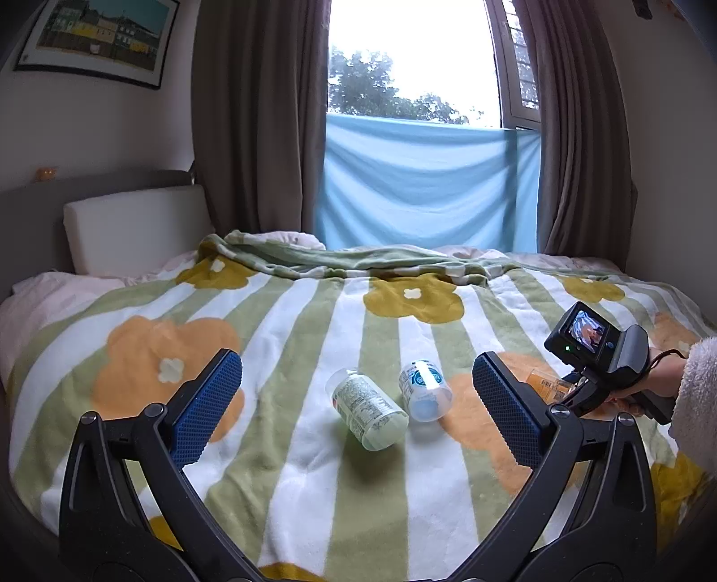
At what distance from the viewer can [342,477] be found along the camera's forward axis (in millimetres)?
271

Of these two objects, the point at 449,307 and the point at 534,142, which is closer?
the point at 449,307

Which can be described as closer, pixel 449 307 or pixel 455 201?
pixel 449 307

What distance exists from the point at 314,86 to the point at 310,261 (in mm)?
822

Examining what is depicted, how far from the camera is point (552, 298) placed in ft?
2.065

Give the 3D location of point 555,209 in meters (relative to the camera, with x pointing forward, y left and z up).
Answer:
(1.052, -0.950, 0.353)

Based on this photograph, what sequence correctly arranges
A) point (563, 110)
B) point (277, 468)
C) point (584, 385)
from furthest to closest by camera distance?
point (563, 110) → point (277, 468) → point (584, 385)

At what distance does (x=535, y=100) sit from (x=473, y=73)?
0.378 meters

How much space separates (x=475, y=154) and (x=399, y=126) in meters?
0.387

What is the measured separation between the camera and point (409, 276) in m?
0.823

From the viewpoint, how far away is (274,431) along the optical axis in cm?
34.2

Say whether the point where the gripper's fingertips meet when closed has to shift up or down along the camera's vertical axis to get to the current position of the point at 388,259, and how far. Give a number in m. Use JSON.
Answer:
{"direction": "up", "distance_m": 0.106}

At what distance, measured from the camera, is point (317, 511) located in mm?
220

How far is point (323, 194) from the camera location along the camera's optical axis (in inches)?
48.75

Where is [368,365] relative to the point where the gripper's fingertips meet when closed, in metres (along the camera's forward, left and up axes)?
(0.361, -0.020, -0.117)

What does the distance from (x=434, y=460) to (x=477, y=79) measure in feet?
5.353

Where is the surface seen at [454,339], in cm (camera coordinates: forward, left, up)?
(54.9, -20.2, -11.8)

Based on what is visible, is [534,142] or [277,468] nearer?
[277,468]

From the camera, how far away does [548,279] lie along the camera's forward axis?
0.721 meters

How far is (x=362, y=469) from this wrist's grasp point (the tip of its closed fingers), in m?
0.247

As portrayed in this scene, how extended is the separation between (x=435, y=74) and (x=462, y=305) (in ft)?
4.082

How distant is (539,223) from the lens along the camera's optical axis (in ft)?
3.666

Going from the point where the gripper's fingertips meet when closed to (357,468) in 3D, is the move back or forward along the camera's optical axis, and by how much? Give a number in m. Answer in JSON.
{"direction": "forward", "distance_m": 0.155}

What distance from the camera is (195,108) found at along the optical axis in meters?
0.952

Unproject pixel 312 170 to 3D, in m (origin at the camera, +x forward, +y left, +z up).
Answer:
(1.114, 0.194, 0.483)

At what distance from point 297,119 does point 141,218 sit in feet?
2.428

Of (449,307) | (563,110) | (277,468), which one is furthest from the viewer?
(563,110)
